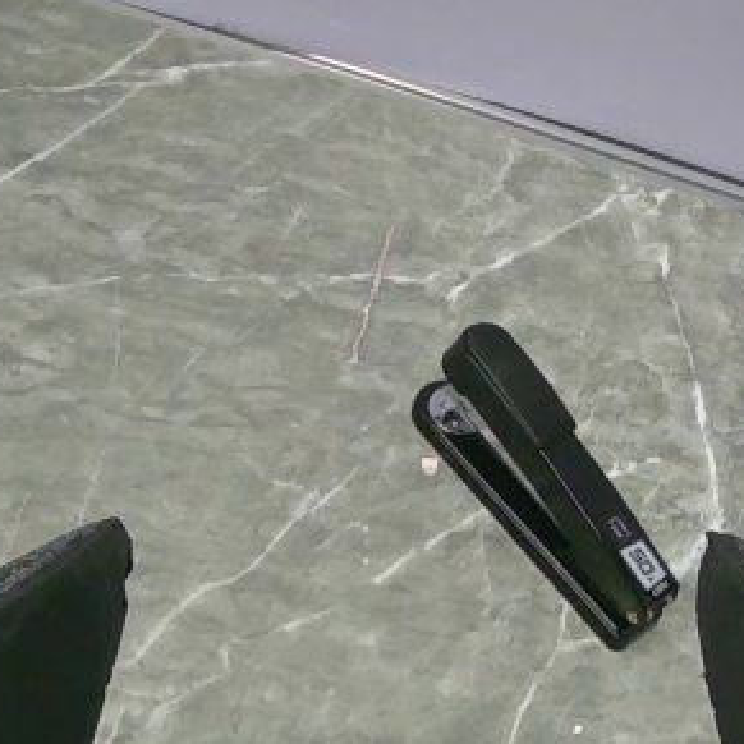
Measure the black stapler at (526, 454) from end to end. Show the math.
Physical span ~ 14.3 cm
Edges: (442, 358), (661, 608)
Span in pixels = sqrt((661 - 442)**2 + (608 - 358)**2) = 332 px
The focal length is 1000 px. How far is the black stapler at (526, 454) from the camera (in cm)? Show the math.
Depth = focal length * physical span / span in pixels = 1000 * 14.3 / 332 = 43.1 cm
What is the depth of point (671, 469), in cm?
50.4
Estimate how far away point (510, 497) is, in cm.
45.5
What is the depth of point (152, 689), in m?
0.370
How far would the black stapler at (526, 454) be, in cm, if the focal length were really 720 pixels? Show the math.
Depth = focal length * physical span / span in pixels = 720 * 14.3 / 332 = 31.0 cm
